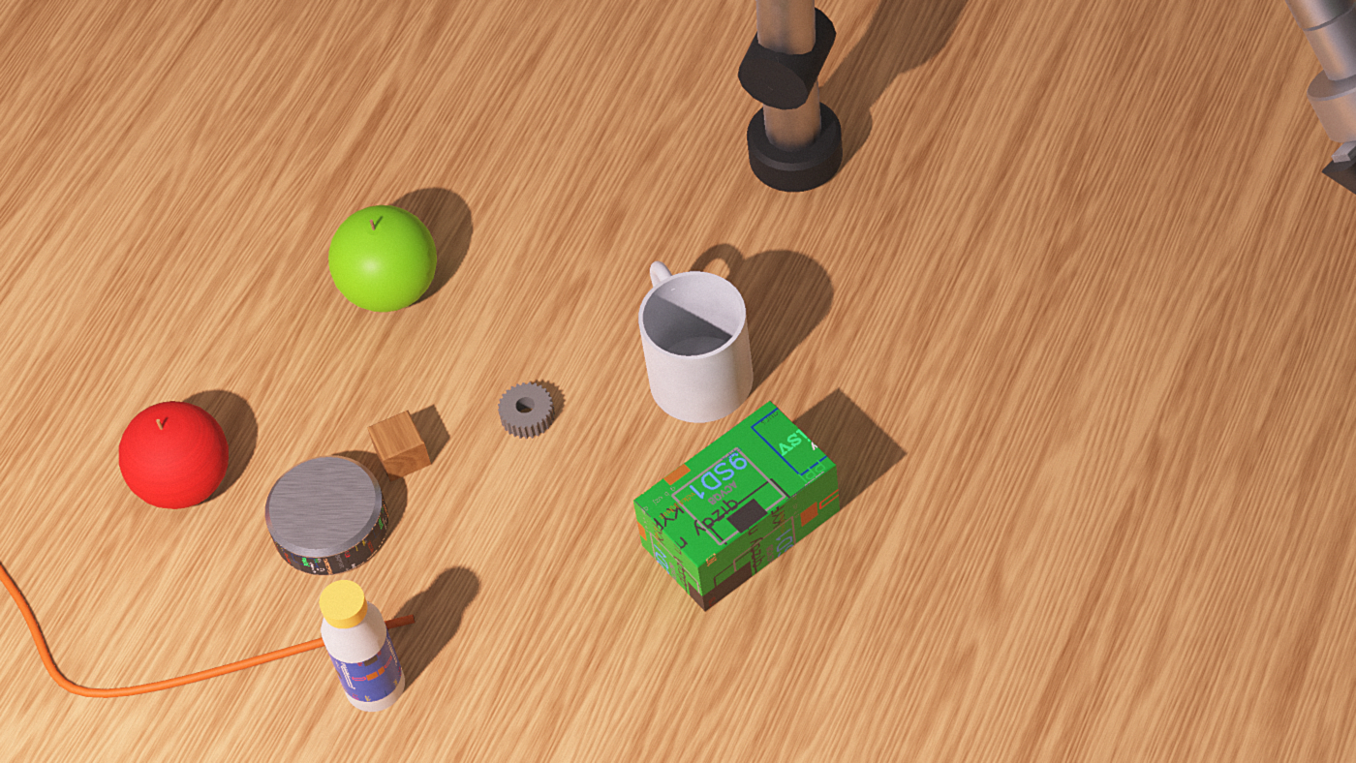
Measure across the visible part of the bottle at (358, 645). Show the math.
Real span ≈ 4.1 cm
Opposite edges: (330, 656), (388, 634)
Apparent span = sqrt((388 - 330)^2 + (656 - 634)^2) = 62 px
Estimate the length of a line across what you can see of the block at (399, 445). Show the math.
Real span ≈ 4.3 cm
Opposite edges: (387, 418), (411, 472)
Apparent span = sqrt((411 - 387)^2 + (472 - 418)^2) = 59 px
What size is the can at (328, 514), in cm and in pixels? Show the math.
Real span ≈ 8.4 cm
Opposite edges: (272, 537), (382, 493)
Apparent span = sqrt((382 - 272)^2 + (537 - 493)^2) = 118 px
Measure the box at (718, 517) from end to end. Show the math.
Real span ≈ 13.8 cm
Opposite edges: (659, 563), (816, 445)
Apparent span = sqrt((816 - 659)^2 + (563 - 445)^2) = 196 px
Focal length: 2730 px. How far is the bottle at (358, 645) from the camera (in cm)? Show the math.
Depth = focal length * real span / apparent span = 2730 * 4.1 / 62 = 180.5 cm
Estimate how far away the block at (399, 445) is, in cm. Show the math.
Depth = focal length * real span / apparent span = 2730 * 4.3 / 59 = 199.0 cm
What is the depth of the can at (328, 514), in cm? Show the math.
Depth = focal length * real span / apparent span = 2730 * 8.4 / 118 = 194.3 cm
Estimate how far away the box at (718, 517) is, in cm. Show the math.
Depth = focal length * real span / apparent span = 2730 * 13.8 / 196 = 192.2 cm
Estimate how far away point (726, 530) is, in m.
1.879
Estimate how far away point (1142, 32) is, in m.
2.173
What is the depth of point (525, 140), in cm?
216.8
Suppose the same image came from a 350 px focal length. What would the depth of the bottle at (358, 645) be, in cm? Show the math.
Depth = focal length * real span / apparent span = 350 * 4.1 / 62 = 23.1 cm
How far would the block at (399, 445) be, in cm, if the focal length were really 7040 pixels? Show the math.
Depth = focal length * real span / apparent span = 7040 * 4.3 / 59 = 513.1 cm
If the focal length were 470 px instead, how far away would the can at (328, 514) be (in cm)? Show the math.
Depth = focal length * real span / apparent span = 470 * 8.4 / 118 = 33.5 cm
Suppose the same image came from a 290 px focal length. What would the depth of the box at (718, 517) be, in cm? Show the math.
Depth = focal length * real span / apparent span = 290 * 13.8 / 196 = 20.4 cm
